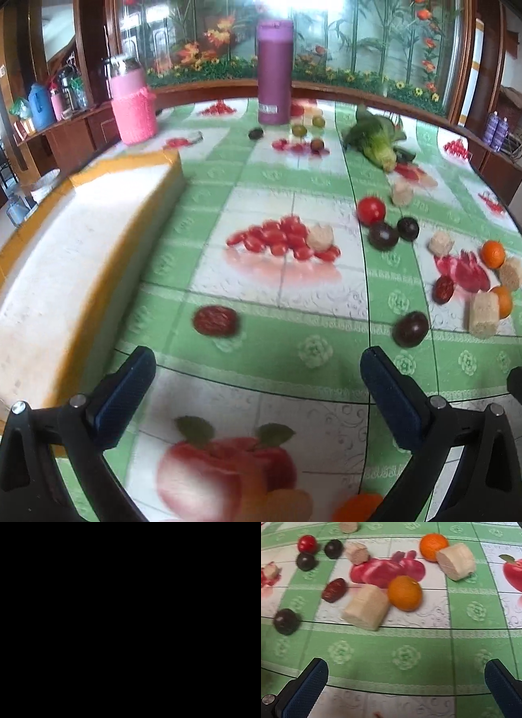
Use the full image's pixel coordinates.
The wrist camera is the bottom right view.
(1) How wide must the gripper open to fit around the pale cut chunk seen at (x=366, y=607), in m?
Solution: 0.033
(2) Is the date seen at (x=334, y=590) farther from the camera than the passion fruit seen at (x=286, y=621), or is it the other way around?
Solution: date
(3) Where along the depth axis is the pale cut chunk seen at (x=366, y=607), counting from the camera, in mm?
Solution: 149
